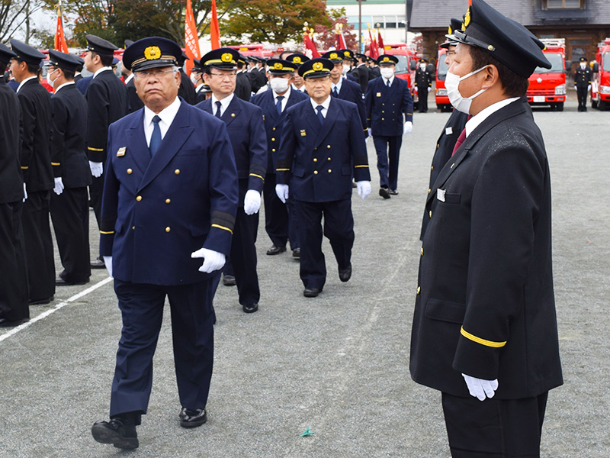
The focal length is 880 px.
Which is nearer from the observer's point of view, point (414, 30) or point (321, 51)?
point (414, 30)

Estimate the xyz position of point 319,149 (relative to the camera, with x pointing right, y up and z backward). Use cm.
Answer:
(13, 71, -781)

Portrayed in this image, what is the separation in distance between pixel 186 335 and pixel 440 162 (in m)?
2.11

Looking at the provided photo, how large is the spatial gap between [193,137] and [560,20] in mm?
48042

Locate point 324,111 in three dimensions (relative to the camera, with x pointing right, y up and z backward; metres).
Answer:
(0.17, 1.05, -7.89)

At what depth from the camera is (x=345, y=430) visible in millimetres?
4622

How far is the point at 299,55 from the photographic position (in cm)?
1083

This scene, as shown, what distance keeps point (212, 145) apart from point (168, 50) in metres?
0.53

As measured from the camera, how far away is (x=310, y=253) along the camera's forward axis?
7699 mm

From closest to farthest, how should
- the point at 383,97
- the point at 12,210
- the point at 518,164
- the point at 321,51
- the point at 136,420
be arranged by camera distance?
the point at 518,164, the point at 136,420, the point at 12,210, the point at 383,97, the point at 321,51

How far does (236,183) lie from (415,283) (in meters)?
3.65

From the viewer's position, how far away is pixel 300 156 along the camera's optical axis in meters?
7.92

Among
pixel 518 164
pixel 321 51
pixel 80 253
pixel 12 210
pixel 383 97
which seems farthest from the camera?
pixel 321 51

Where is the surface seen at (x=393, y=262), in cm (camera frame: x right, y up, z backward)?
(89, -33, -882)

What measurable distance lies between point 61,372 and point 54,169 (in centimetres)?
283

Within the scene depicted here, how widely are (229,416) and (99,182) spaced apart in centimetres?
559

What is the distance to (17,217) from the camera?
702 cm

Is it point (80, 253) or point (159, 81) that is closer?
point (159, 81)

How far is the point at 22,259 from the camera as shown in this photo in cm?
700

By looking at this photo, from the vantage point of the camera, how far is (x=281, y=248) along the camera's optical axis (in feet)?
32.1

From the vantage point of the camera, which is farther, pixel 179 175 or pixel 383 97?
pixel 383 97

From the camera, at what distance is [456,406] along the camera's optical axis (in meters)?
2.86

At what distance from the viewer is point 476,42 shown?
9.16 ft
